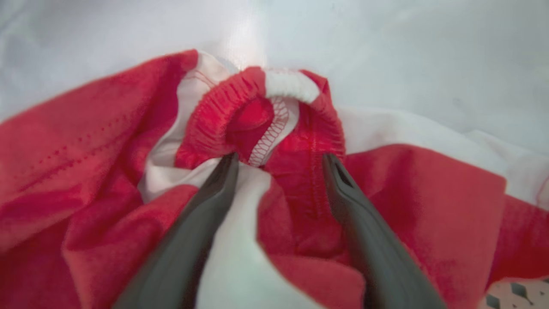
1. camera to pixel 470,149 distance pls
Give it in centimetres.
The camera is 11.2 cm from pixel 470,149.
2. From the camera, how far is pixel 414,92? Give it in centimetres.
That's 12.0 cm.
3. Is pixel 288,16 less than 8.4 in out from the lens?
Yep.
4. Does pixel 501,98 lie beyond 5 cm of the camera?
Yep.
